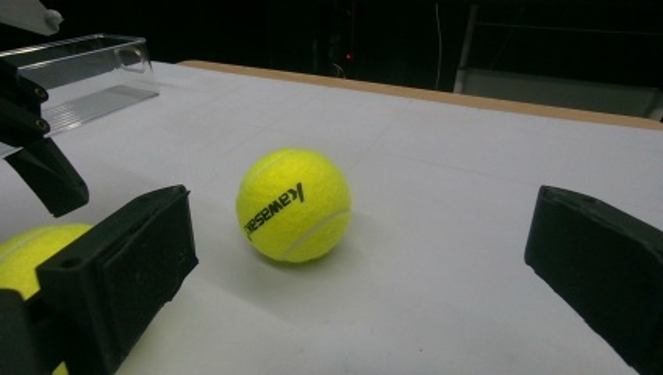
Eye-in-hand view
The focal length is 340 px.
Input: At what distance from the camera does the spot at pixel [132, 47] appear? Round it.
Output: The camera is separated from the spot at pixel [132, 47] by 41 centimetres.
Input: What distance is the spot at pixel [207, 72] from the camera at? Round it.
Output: Measured from the camera, the spot at pixel [207, 72] is 55 centimetres away.
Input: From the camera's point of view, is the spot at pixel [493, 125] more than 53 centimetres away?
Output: no
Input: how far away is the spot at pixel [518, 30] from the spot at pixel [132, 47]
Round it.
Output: The actual distance between the spot at pixel [132, 47] and the spot at pixel [518, 30] is close to 141 centimetres.
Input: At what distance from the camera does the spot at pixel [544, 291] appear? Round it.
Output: The camera is separated from the spot at pixel [544, 291] by 19 centimetres.
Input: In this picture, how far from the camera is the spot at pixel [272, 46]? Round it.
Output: From the lens, the spot at pixel [272, 46] is about 147 centimetres away.
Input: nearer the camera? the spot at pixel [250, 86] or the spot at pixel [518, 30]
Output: Measured from the camera, the closer of the spot at pixel [250, 86] and the spot at pixel [518, 30] is the spot at pixel [250, 86].
